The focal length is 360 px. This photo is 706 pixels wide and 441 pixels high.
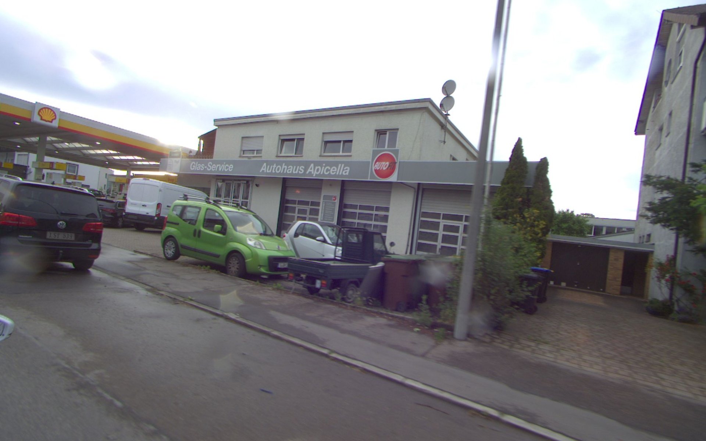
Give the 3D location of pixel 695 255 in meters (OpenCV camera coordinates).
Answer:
(11.21, 0.79, 11.94)

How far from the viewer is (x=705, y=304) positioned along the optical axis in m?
11.3

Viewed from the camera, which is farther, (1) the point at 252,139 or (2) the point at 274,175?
(1) the point at 252,139

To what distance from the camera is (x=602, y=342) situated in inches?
265

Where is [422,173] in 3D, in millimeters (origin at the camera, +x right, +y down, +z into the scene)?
(2968, -2389, 15860)

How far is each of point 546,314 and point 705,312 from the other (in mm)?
6840

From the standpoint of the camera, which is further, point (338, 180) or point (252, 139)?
point (252, 139)

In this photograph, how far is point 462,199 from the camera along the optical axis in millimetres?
15798

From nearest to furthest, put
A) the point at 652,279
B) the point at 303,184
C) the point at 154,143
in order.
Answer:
the point at 652,279
the point at 303,184
the point at 154,143

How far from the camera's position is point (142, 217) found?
1731cm

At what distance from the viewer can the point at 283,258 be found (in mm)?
9118

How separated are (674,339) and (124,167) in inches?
1962

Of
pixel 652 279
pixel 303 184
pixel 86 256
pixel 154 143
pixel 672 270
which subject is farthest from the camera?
pixel 154 143

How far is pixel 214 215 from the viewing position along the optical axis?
11.4 metres

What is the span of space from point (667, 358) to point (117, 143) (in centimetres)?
3051

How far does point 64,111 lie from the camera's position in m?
22.3

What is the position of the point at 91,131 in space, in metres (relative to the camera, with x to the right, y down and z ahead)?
(-17.57, -6.40, 24.24)

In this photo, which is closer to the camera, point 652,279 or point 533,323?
point 533,323

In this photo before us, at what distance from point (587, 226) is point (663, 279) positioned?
5127 cm

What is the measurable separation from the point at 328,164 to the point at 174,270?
11.0 m

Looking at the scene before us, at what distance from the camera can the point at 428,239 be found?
60.1 feet

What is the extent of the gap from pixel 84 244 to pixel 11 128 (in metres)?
27.4

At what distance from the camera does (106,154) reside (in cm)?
3591
